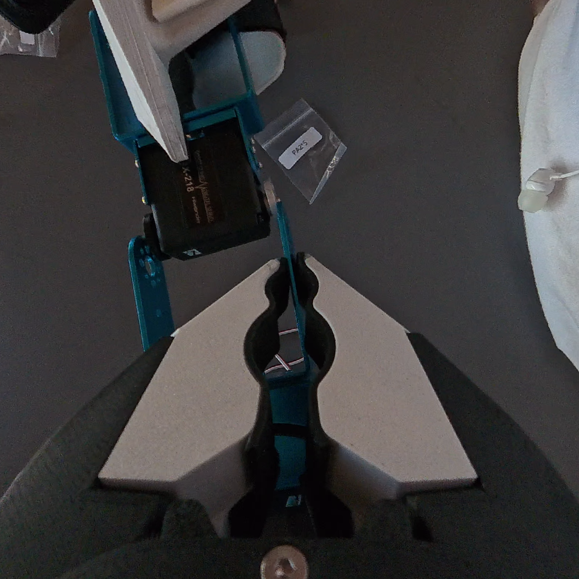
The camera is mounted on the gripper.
**I want to know how far the spot at (47, 74) is from the thin blue bracket @ (286, 235).**
24.5 centimeters.

**I need to know if the dark desk @ (411, 30) is closer than 14 centimeters to the camera. Reply YES or NO.**
NO.

**What distance is the spot at (559, 456) from the camera at?**
21.1 centimeters.

**Camera distance of the spot at (200, 270)?**
24.9 centimeters.

**depth from camera for the spot at (111, 450)**
7.0 centimeters.

**I want the one farther from the camera, the spot at (563, 510) or the thin blue bracket @ (286, 235).**
The thin blue bracket @ (286, 235).

**What distance is the spot at (497, 68) from the camera at?**
24.1 centimeters.

**From the camera, how far is the spot at (47, 74)?**
27.7 centimeters.

